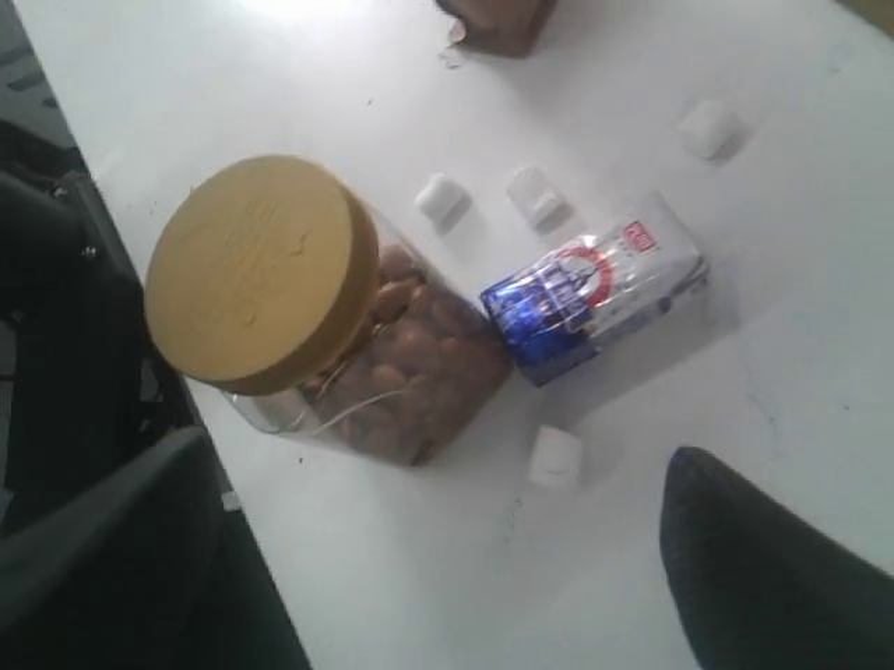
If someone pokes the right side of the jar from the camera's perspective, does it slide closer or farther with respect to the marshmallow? farther
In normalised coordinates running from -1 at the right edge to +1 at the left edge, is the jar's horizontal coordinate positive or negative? positive
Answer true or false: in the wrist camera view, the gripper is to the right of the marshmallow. false
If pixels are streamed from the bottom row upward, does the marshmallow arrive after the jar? no
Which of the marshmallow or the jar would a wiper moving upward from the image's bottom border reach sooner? the marshmallow
